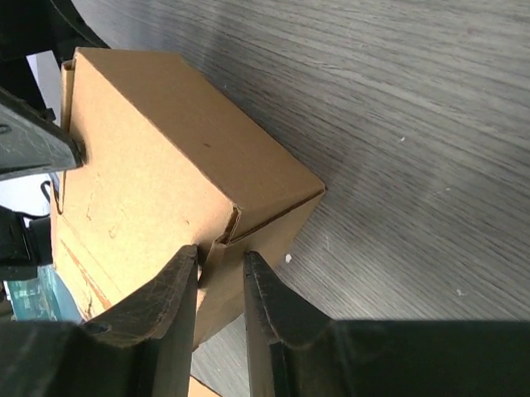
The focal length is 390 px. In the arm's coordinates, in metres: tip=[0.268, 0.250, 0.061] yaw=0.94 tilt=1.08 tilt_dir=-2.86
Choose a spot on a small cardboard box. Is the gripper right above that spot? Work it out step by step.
Small cardboard box: pixel (182, 171)
Going straight down, the gripper lands at: (288, 235)
Gap right in the image ≈ -0.007 m
Gap up in the image ≈ 0.032 m
Image right, in the arm's axes = (cos(yaw), sin(yaw)) = (cos(0.94), sin(0.94)) = (0.590, 0.808)
Image up, in the arm's axes = (-sin(yaw), cos(yaw)) = (-0.808, 0.590)
Move = gap right × image right + gap up × image up = -0.007 × (0.590, 0.808) + 0.032 × (-0.808, 0.590) = (-0.030, 0.013) m
Goal = tip + move = (0.268, 0.250) + (-0.030, 0.013) = (0.238, 0.263) m
Length of the move = √((-0.030)² + 0.013²) = 0.033 m
Lined up (within 0.02 m)? 0.033 ≥ 0.02, so no
